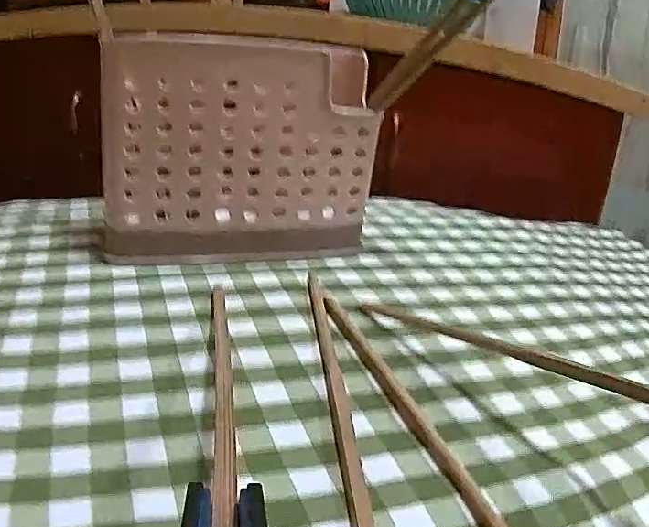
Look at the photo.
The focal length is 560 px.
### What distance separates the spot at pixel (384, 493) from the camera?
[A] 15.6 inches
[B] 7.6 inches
[B]

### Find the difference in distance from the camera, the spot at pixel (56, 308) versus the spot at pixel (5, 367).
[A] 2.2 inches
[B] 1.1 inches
[A]

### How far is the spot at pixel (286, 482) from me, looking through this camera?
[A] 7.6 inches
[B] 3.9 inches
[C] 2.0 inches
[A]

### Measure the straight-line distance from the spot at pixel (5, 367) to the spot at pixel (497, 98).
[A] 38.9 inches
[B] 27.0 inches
[B]

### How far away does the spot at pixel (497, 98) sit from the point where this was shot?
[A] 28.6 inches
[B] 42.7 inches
[A]

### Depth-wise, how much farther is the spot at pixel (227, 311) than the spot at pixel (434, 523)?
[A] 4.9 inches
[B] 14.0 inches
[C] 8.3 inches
[A]

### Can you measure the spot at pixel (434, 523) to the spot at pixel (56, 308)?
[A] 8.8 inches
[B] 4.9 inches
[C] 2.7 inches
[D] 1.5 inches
[A]

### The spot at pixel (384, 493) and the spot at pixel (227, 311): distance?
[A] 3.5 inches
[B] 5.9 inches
[B]

